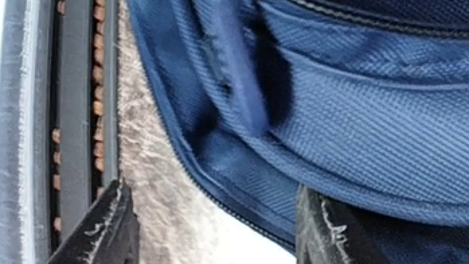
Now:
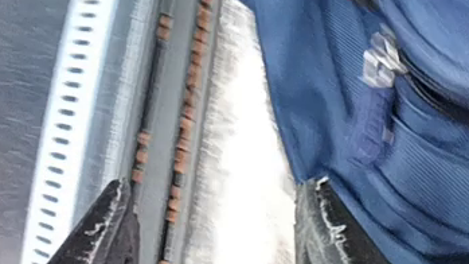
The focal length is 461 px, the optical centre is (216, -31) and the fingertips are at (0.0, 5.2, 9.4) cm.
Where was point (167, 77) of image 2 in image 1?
[68, 55]
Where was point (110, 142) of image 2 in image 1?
[20, 145]
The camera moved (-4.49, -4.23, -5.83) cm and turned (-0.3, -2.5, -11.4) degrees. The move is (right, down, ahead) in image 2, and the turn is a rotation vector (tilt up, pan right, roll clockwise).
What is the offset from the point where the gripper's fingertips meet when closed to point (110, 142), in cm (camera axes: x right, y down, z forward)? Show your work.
In image 1: (20, 145)
Lens distortion: too large to triangulate
Estimated depth ≈ 29.5 cm
Right of the camera ≈ -7.2 cm
Down from the camera ≈ 11.8 cm
From the fingertips = (right, down, depth) - fingertips = (-7.2, 11.8, 29.5) - (0.0, 5.2, 9.4) = (-7.2, 6.6, 20.1) cm
If I closed now, would that point be between the fingertips? no
